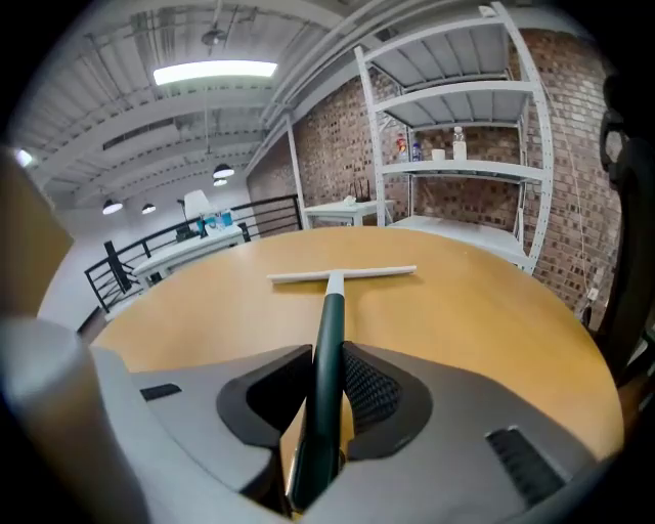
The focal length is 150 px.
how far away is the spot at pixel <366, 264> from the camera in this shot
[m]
about 0.296 m

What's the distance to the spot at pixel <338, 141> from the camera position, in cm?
about 182.8 cm

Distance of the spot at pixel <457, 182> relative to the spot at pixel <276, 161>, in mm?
about 3917 mm

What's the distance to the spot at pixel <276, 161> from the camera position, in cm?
about 340.5 cm

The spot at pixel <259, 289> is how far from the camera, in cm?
about 26.5 cm

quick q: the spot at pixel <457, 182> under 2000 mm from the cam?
yes

